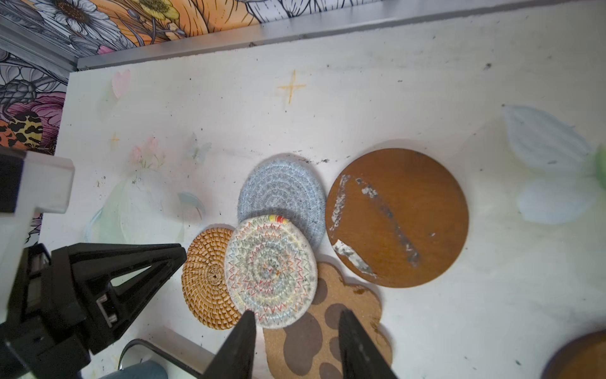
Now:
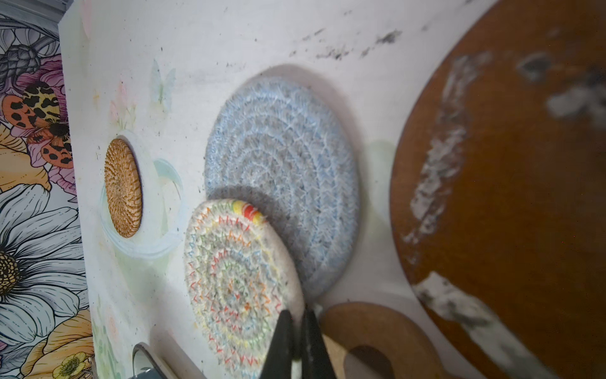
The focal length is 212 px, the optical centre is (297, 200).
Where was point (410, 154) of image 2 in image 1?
[331, 200]
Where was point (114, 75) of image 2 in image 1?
[146, 130]
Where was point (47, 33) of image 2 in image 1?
[51, 74]
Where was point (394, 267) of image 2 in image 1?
[326, 243]
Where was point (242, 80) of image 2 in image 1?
[260, 159]
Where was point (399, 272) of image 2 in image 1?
[328, 245]
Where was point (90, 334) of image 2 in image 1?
out of view
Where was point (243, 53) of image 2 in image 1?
[262, 148]
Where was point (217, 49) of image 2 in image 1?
[245, 141]
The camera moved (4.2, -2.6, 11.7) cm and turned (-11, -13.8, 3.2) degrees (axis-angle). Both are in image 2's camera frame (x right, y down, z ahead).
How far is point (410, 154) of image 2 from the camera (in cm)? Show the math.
Match in image 1: (331, 200)
Lens distortion: small
Corrected for the turn = (331, 200) rotated by (11, 13.8, -3.2) degrees = (387, 153)
Parallax in x = 387 - 410 = -23 px
Pixels from centre = 387 - 297 = 90 px
Depth = (focal length · move right - pixels from centre · move ahead) / parallax = (212 · 4.2 - 90 · 11.7) / (-23) = (890.4 - 1053) / (-23) = -162.6 / (-23) = 7.1 cm
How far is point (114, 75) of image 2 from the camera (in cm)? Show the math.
Match in image 1: (146, 130)
Lens distortion: small, but non-square pixels can throw off triangulation
Depth by eye ≈ 23.3 cm
